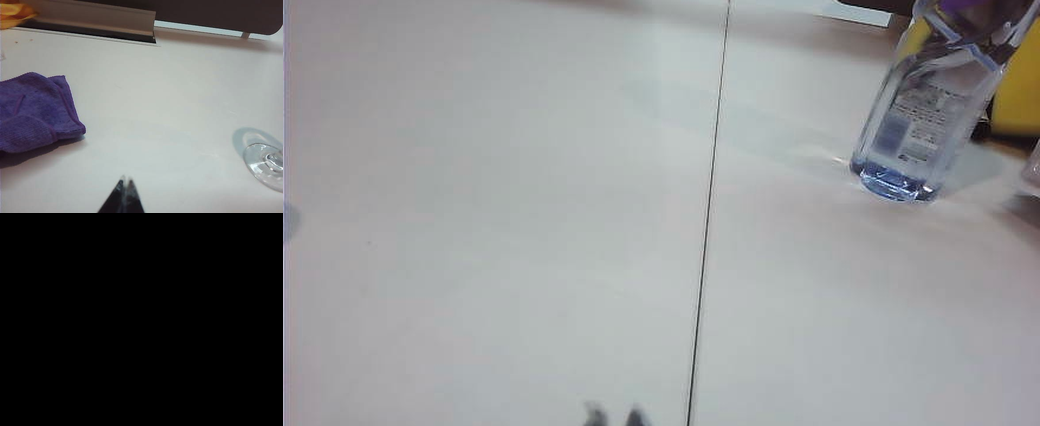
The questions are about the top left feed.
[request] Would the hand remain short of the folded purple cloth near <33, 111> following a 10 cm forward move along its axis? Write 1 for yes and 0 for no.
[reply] 1
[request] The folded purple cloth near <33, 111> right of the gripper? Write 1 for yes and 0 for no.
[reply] 0
